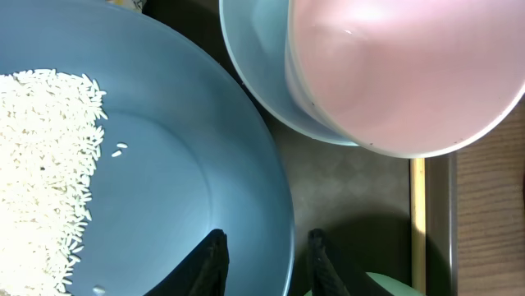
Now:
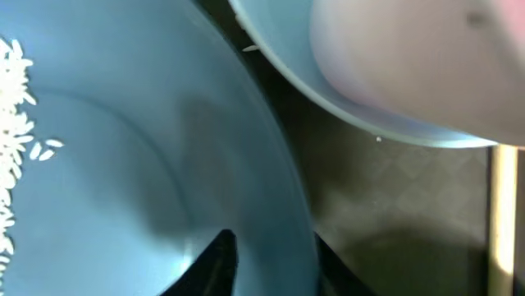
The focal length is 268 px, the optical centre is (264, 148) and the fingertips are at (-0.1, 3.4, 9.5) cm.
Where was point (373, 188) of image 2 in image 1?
[331, 176]
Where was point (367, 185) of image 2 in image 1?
[327, 174]
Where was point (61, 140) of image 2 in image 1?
[126, 143]
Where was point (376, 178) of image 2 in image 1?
[332, 169]
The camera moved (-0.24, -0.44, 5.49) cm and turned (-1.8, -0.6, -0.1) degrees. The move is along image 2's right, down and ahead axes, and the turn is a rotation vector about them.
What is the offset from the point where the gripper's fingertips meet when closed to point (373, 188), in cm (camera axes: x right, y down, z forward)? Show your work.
Match in image 1: (331, 176)
Lens distortion: small
Corrected for the turn = (331, 176) rotated by (1.8, 0.6, 0.1) degrees = (334, 168)
Disparity in x = 334 - 373 = -39 px
Pixels from centre = 334 - 264 = 70 px
Depth = (focal length × move right - pixels from centre × move ahead) / disparity = (268 × (-0.24) - 70 × 5.49) / (-39) = (-64.32 - 384.3) / (-39) = -448.62 / (-39) = 11.5 cm
Right of the camera = (x - centre x) × depth / focal length = (373 - 264) × 11.5 / 268 = 4.7 cm
Down from the camera = (y - centre y) × depth / focal length = (188 - 148) × 11.5 / 268 = 1.7 cm
Offset = (right, down, depth) - fingertips = (4.7, 1.7, 11.5) - (-0.1, 3.4, 9.5) = (4.8, -1.7, 2.0) cm
Between the fingers? no
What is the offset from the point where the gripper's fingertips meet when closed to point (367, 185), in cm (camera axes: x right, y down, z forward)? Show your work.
Match in image 1: (327, 174)
Lens distortion: small
Corrected for the turn = (327, 174) rotated by (1.8, 0.6, 0.1) degrees = (330, 166)
Disparity in x = 330 - 367 = -37 px
Pixels from centre = 330 - 264 = 66 px
Depth = (focal length × move right - pixels from centre × move ahead) / disparity = (268 × (-0.24) - 66 × 5.49) / (-37) = (-64.32 - 362.34) / (-37) = -426.66 / (-37) = 11.5 cm
Right of the camera = (x - centre x) × depth / focal length = (367 - 264) × 11.5 / 268 = 4.4 cm
Down from the camera = (y - centre y) × depth / focal length = (185 - 148) × 11.5 / 268 = 1.6 cm
Offset = (right, down, depth) - fingertips = (4.4, 1.6, 11.5) - (-0.1, 3.4, 9.5) = (4.5, -1.8, 2.0) cm
Between the fingers? no
